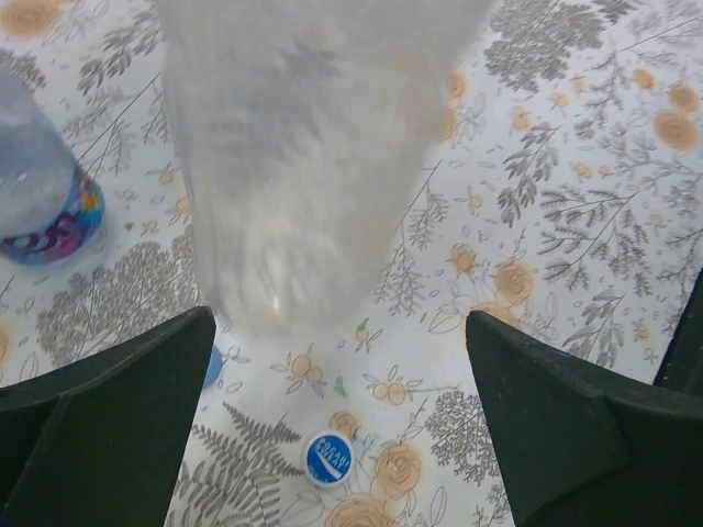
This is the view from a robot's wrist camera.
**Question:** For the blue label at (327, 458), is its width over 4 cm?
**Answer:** No.

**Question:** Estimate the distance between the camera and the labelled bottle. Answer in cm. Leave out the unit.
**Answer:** 20.6

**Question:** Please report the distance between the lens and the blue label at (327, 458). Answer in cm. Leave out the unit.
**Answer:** 23.4

